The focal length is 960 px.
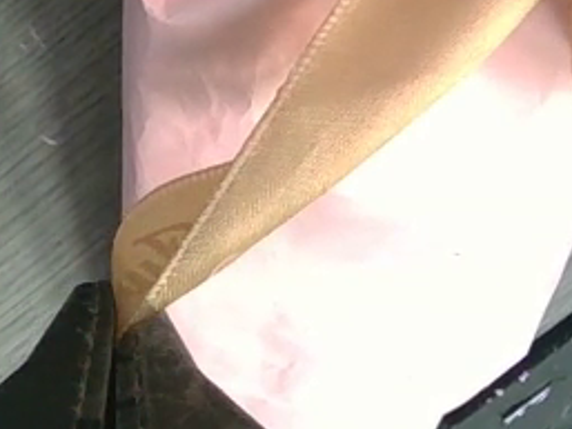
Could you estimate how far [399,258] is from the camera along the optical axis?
6.44 inches

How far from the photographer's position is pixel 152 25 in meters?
0.14

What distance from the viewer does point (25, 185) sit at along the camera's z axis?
7.52 inches

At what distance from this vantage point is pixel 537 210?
0.17 metres

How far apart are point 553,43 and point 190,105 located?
51 millimetres

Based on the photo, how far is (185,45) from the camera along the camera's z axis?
0.13m

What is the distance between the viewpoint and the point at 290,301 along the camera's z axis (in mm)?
171

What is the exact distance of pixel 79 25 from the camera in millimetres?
176

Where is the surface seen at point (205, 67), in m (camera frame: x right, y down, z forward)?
(-0.012, -0.021, 0.136)

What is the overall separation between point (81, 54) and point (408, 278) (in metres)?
0.07

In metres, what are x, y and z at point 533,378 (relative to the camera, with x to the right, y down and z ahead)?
(0.078, 0.053, 0.332)

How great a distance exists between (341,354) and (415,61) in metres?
0.07

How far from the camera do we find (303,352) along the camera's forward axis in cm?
18.3

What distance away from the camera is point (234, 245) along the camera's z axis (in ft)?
0.40

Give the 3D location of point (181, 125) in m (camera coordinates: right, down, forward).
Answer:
(-0.016, -0.013, 0.143)
